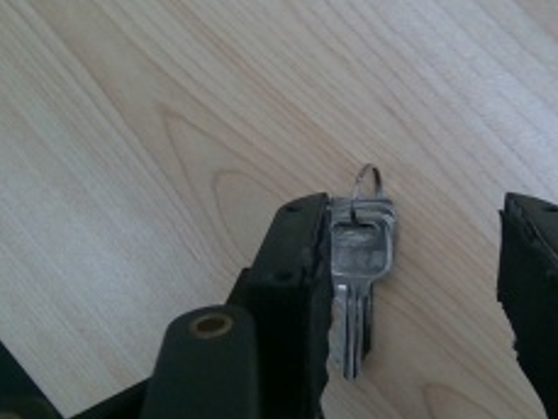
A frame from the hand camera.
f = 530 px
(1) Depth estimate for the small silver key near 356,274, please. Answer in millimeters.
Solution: around 166 millimeters
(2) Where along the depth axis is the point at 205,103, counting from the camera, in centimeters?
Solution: around 18.8 centimeters
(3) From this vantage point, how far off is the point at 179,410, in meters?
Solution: around 0.058 meters
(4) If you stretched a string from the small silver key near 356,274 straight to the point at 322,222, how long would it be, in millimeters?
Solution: around 72 millimeters
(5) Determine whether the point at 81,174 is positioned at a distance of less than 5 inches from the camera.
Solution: no
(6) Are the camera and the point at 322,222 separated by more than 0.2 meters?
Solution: no
